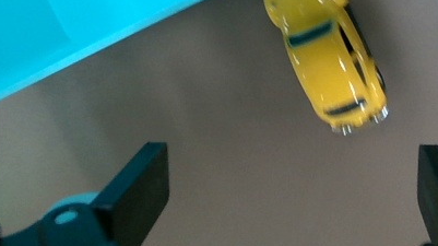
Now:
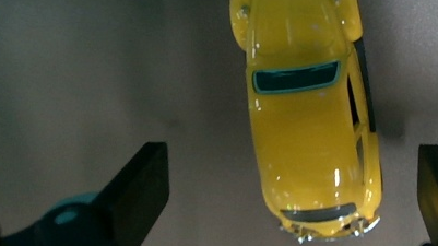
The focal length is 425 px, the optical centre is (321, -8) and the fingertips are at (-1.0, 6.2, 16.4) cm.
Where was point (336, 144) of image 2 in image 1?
[342, 66]
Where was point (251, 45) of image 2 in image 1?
[283, 25]
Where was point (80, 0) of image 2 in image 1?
[182, 29]
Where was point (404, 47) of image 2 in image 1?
[377, 1]
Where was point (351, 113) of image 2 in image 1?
[345, 46]
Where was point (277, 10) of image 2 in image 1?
[291, 0]
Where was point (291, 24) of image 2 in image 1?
[301, 6]
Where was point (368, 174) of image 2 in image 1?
[368, 79]
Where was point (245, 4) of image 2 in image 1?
[273, 2]
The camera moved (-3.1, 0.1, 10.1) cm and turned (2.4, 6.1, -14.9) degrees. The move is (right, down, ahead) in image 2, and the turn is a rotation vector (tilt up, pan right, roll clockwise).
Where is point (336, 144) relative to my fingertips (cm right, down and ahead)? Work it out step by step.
In image 1: (342, 66)
Lens distortion: small
Without the rotation = (342, 66) rotated by (-2.4, -6.1, 14.9) degrees = (275, 82)
Parallax in y = 82 − 144 = -62 px
Pixels from centre = 82 − (-8) = 90 px
Depth = (focal length × move down − pixels from centre × move ahead) / parallax = (425 × 0.1 − 90 × 10.1) / (-62) = (42.5 − 909) / (-62) = -866.5 / (-62) = 14.0 cm
Right of the camera = (x − centre x) × depth / focal length = (336 − 321) × 14.0 / 425 = 0.5 cm
Down from the camera = (y − centre y) × depth / focal length = (144 − (-8)) × 14.0 / 425 = 5.0 cm
Offset = (right, down, depth) − fingertips = (0.5, 5.0, 14.0) − (-1.0, 6.2, 16.4) = (1.5, -1.2, -2.4) cm
Between the fingers? maybe
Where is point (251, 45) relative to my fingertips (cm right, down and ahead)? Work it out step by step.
In image 1: (283, 25)
Lens distortion: small
Without the rotation = (283, 25) rotated by (-2.4, -6.1, 14.9) degrees = (227, 26)
Parallax in x = 227 − 251 = -24 px
Pixels from centre = 227 − 321 = -94 px
Depth = (focal length × move right − pixels from centre × move ahead) / parallax = (425 × (-3.1) − (-94) × 10.1) / (-24) = (-1317.5 − (-949.4)) / (-24) = -368.1 / (-24) = 15.3 cm
Right of the camera = (x − centre x) × depth / focal length = (251 − 321) × 15.3 / 425 = -2.5 cm
Down from the camera = (y − centre y) × depth / focal length = (45 − (-8)) × 15.3 / 425 = 1.9 cm
Offset = (right, down, depth) − fingertips = (-2.5, 1.9, 15.3) − (-1.0, 6.2, 16.4) = (-1.5, -4.3, -1.1) cm
Between the fingers? no
